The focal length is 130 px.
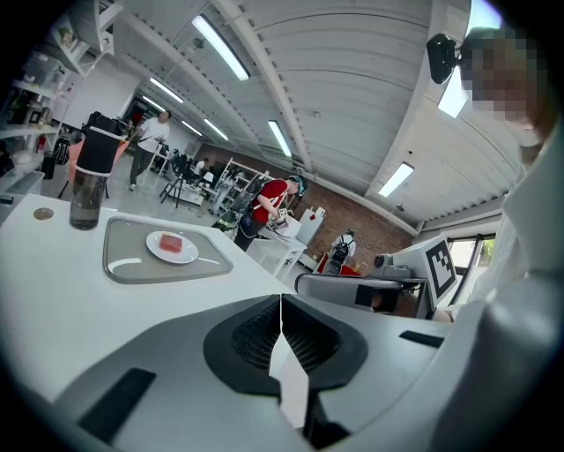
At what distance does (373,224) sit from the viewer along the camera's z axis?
3.376 metres

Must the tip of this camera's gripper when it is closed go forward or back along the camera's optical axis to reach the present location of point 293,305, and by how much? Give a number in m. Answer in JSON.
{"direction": "back", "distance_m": 0.028}

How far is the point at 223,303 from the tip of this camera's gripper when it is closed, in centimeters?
26.0

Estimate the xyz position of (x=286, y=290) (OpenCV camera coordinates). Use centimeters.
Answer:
(2.4, 26.2, 52.0)

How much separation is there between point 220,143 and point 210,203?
2.888 metres

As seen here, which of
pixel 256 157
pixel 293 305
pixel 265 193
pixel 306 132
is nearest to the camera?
pixel 293 305

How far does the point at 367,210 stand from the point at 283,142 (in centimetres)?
297.5

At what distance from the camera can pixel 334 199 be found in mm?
3855

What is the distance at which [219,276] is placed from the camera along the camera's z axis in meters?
0.364

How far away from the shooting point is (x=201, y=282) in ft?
0.973

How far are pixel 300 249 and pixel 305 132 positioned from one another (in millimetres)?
2627

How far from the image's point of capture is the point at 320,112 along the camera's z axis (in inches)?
73.76

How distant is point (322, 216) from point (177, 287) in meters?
3.452

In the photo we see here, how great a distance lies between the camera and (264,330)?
3.03 inches

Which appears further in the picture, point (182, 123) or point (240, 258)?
point (182, 123)

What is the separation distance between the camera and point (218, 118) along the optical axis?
146.58 inches

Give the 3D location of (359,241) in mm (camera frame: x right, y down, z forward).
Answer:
(2204, 421, 3451)

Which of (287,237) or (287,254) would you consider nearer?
(287,254)

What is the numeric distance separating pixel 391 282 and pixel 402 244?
4391mm

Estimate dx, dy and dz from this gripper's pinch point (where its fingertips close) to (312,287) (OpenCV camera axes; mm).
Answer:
(23, 6, 13)

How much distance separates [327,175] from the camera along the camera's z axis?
158.39 inches

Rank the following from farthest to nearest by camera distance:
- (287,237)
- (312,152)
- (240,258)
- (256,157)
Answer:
1. (256,157)
2. (312,152)
3. (287,237)
4. (240,258)

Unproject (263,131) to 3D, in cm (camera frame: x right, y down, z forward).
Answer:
(-53.5, -284.3, 346.6)

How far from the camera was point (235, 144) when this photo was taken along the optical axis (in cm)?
456.8

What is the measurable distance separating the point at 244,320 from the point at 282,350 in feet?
0.924

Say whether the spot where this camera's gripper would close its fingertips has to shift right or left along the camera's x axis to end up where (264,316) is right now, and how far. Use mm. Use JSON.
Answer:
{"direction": "left", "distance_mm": 19}

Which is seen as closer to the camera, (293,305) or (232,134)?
(293,305)
